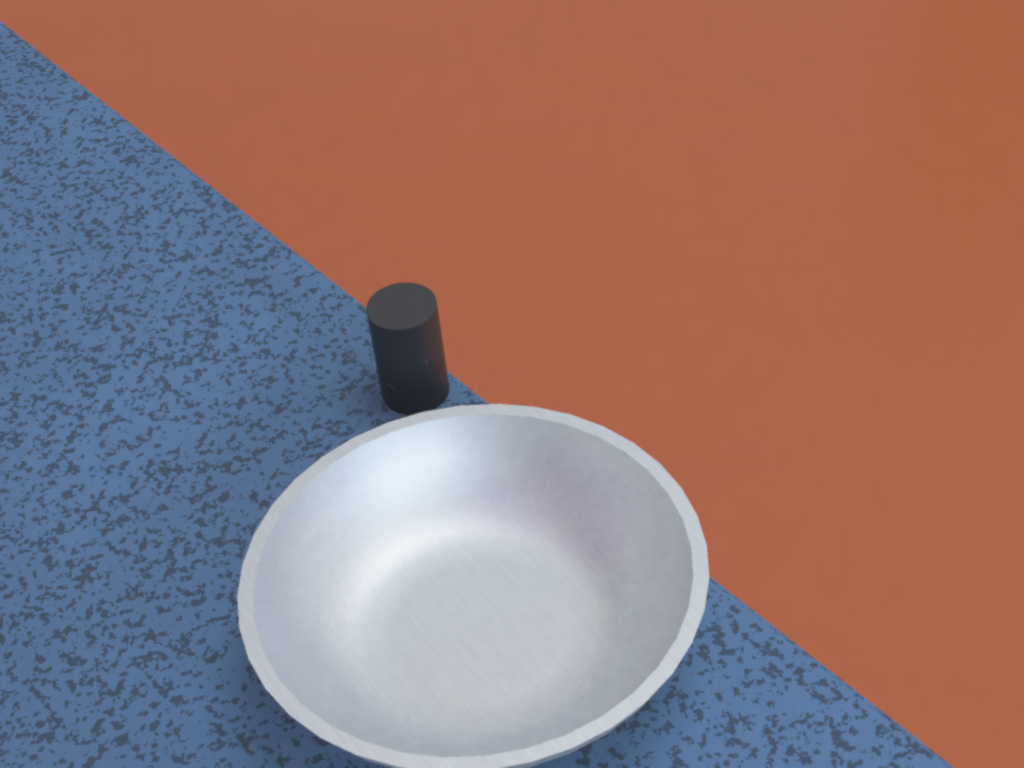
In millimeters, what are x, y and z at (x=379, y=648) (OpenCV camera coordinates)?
(-26, 53, 360)

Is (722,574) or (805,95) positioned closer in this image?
(722,574)

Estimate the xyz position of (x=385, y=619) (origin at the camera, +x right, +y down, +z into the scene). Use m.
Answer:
(-0.026, 0.048, 0.365)

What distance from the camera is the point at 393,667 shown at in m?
0.36

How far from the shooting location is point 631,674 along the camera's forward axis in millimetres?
342

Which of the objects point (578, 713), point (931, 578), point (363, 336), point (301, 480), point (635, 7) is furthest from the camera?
point (635, 7)

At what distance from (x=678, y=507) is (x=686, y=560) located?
0.01 meters

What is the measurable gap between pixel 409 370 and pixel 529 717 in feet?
0.30

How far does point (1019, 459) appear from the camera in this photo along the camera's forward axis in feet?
3.98

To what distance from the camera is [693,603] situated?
338mm

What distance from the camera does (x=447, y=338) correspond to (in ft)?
4.42

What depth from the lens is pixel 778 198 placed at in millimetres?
1434

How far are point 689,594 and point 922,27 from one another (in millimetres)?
1339

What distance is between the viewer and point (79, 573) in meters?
0.39

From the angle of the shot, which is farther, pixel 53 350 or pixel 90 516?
pixel 53 350

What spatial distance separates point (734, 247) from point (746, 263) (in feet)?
0.07

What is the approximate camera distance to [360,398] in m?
0.42
